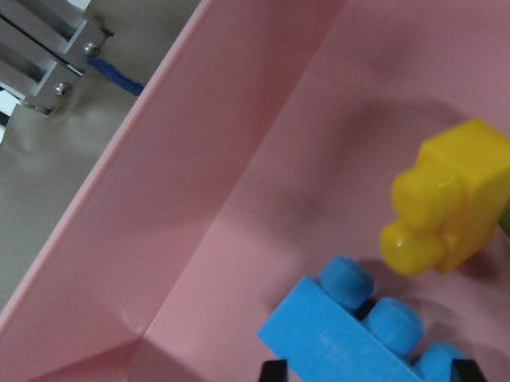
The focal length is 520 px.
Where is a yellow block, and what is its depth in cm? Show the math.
Location: (457, 188)
Edges: (410, 275), (484, 124)
Span in the image = √((484 - 410)² + (275 - 124)²) = 168 px
Actual span ≈ 7.6 cm
Depth = focal length × actual span / span in the image = 520 × 7.6 / 168 = 23.5 cm
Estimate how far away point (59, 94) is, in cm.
33.3
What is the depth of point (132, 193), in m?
0.231
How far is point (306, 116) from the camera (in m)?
0.310
